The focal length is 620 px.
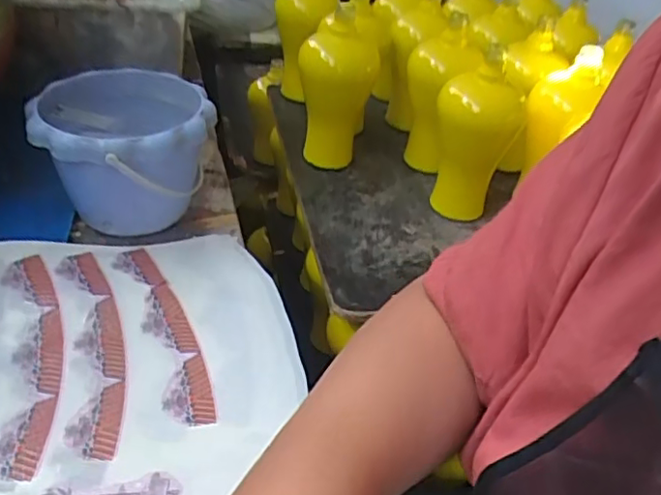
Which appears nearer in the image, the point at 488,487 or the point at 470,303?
the point at 488,487

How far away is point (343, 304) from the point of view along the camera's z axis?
0.656m

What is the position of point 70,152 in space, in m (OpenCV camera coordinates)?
(-0.206, -0.076, 0.495)

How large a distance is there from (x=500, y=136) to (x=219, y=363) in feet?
1.474

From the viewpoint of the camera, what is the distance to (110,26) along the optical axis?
707 millimetres

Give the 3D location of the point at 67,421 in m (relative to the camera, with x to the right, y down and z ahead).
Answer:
(-0.175, 0.116, 0.415)

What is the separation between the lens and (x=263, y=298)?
0.539 m

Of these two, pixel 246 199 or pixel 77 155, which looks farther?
pixel 246 199

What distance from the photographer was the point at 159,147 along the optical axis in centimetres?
51.8

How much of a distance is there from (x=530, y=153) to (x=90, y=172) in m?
0.522

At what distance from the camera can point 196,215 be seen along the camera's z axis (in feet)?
2.068

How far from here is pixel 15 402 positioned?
42.4 centimetres

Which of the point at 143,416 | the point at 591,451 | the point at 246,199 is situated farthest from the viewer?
the point at 246,199

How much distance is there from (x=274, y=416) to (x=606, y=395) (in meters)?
0.257

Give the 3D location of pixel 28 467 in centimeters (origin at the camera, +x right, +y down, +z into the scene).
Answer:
(-18.8, 13.7, 38.8)

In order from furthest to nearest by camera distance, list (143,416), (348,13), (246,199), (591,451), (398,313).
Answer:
(246,199) → (348,13) → (143,416) → (398,313) → (591,451)

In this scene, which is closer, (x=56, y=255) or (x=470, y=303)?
(x=470, y=303)

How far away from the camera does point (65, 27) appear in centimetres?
69.3

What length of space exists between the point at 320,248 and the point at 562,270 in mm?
482

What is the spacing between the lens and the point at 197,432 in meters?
0.417

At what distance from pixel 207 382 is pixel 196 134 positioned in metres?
0.213

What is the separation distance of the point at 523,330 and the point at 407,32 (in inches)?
31.21

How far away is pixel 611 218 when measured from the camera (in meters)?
0.240
